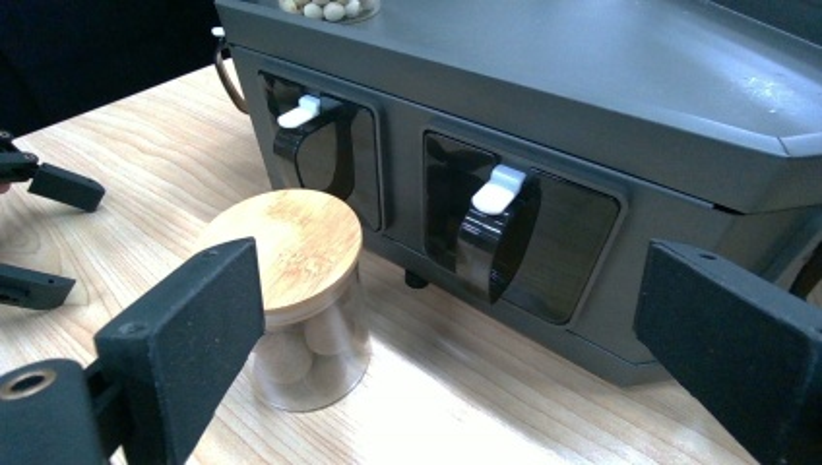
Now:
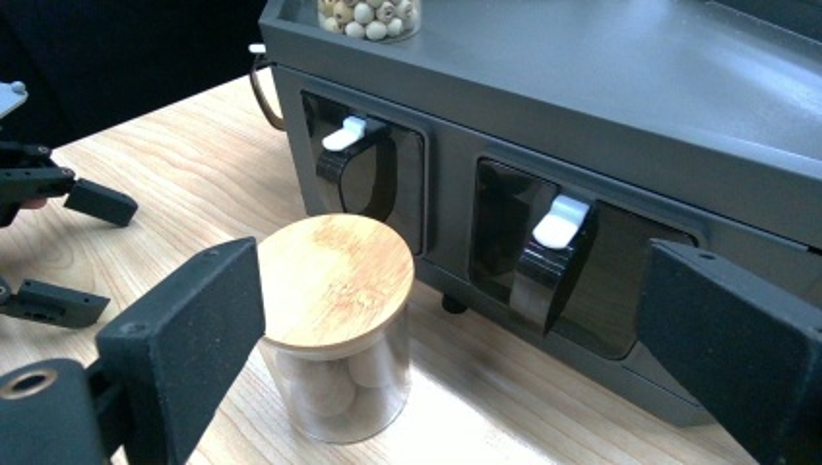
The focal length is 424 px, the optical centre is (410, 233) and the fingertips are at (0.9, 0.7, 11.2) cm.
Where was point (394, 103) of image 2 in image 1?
[346, 81]
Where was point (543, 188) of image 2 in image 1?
[484, 159]
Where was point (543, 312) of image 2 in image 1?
[485, 277]
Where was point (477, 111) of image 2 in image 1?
[424, 86]
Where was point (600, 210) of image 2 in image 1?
[536, 178]
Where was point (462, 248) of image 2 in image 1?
[417, 223]
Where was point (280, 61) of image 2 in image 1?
[237, 41]
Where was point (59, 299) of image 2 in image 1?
[21, 280]
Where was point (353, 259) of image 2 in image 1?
[304, 230]
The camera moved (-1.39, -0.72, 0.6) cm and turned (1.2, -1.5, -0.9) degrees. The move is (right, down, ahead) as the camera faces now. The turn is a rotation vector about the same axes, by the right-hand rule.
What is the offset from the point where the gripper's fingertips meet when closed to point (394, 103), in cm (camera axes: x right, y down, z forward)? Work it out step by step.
In image 1: (346, 81)
Lens distortion: small
With the camera's turn undone = (346, 81) rotated by (-1.2, 1.5, 0.9) degrees = (360, 91)
Disparity in x = 360 - 394 = -34 px
Pixels from centre = 360 - 410 = -50 px
Depth = (focal length * move right - pixels from centre * move ahead) / disparity = (424 * (-1.39) - (-50) * 0.6) / (-34) = (-589.36 - (-30)) / (-34) = -559.36 / (-34) = 16.5 cm
Right of the camera = (x - centre x) * depth / focal length = (394 - 410) * 16.5 / 424 = -0.6 cm
Down from the camera = (y - centre y) * depth / focal length = (103 - 233) * 16.5 / 424 = -5.1 cm
Offset = (right, down, depth) - fingertips = (-0.6, -5.1, 16.5) - (0.9, 0.7, 11.2) = (-1.5, -5.8, 5.3) cm
Between the fingers? no
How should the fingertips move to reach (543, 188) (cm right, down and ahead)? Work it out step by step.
In image 1: (484, 159)
Lens distortion: small
With the camera's turn undone = (484, 159) rotated by (-1.2, 1.5, 0.9) degrees = (496, 169)
Disparity in x = 496 - 543 = -47 px
Pixels from centre = 496 - 410 = 86 px
Depth = (focal length * move right - pixels from centre * move ahead) / disparity = (424 * (-1.39) - 86 * 0.6) / (-47) = (-589.36 - 51.6) / (-47) = -640.96 / (-47) = 13.6 cm
Right of the camera = (x - centre x) * depth / focal length = (543 - 410) * 13.6 / 424 = 4.3 cm
Down from the camera = (y - centre y) * depth / focal length = (188 - 233) * 13.6 / 424 = -1.4 cm
Offset = (right, down, depth) - fingertips = (4.3, -1.4, 13.6) - (0.9, 0.7, 11.2) = (3.4, -2.1, 2.4) cm
Between the fingers? no
